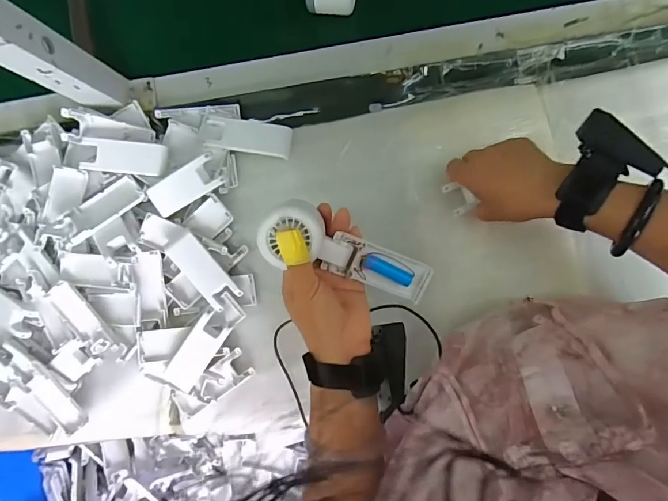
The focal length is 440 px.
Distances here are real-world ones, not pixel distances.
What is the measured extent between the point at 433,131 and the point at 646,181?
0.230 meters

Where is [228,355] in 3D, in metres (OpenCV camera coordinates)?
(-0.128, 0.127, 0.529)

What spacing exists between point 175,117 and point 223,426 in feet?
1.357

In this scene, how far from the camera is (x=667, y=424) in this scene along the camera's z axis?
22.9 centimetres

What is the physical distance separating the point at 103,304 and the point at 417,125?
0.436m

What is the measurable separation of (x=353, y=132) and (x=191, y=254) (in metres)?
0.245

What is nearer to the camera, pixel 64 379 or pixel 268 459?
pixel 64 379

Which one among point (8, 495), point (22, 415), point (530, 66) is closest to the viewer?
point (530, 66)

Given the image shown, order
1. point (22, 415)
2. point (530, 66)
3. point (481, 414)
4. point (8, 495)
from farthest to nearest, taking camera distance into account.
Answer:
point (8, 495) → point (22, 415) → point (530, 66) → point (481, 414)

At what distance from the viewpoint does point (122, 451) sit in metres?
0.711

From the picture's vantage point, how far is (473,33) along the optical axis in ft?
1.706

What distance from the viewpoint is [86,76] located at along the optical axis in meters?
0.480

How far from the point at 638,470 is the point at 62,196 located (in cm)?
58.6

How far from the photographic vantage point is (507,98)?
1.664 feet

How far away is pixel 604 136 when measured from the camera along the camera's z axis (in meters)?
0.371

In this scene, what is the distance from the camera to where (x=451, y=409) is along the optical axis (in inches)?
11.61

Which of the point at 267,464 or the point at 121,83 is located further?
the point at 267,464

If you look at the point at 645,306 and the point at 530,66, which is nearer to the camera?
the point at 645,306

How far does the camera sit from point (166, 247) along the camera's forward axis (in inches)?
20.33

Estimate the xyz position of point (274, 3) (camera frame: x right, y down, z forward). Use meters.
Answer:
(-0.080, -0.333, 0.590)

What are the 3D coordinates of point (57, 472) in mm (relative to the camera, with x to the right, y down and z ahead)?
(-436, 351, 690)

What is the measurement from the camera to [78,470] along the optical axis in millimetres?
704

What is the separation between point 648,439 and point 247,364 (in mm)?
415
